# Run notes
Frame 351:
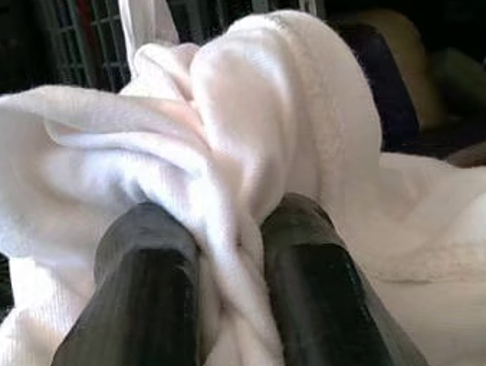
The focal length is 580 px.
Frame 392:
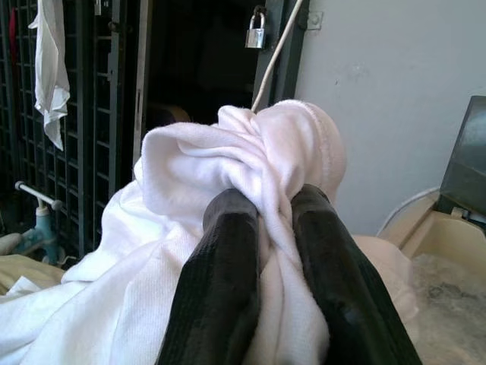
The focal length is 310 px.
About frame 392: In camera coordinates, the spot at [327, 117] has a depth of 11 centimeters.
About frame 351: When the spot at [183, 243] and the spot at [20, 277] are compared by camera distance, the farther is the spot at [20, 277].
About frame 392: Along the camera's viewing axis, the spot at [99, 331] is 9 centimeters out.
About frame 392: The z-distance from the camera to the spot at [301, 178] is 9 centimeters.
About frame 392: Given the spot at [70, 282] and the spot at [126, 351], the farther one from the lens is the spot at [70, 282].
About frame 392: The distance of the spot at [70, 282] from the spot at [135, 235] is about 5 centimeters.
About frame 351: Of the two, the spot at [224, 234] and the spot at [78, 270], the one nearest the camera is the spot at [224, 234].
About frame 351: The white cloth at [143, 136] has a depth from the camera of 9 centimeters.
